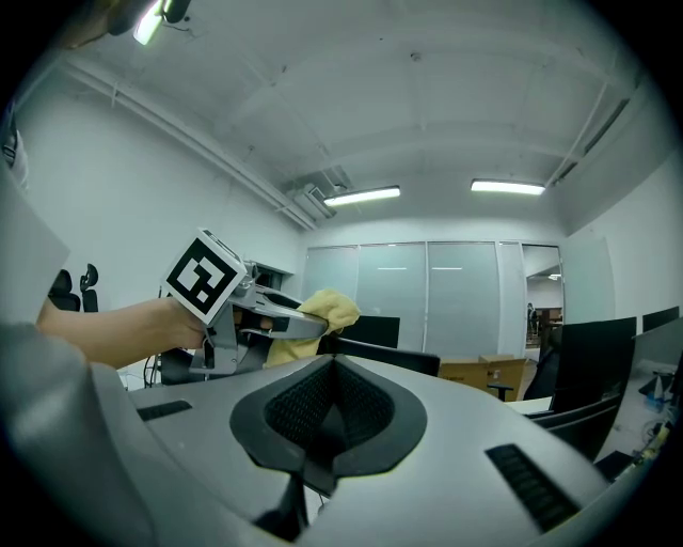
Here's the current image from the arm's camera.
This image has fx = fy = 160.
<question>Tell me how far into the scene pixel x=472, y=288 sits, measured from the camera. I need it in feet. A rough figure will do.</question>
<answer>Approx. 7ft.</answer>
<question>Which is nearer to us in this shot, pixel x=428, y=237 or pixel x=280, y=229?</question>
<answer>Pixel x=428, y=237.</answer>
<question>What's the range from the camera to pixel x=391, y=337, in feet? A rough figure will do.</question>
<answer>Approx. 2ft.</answer>
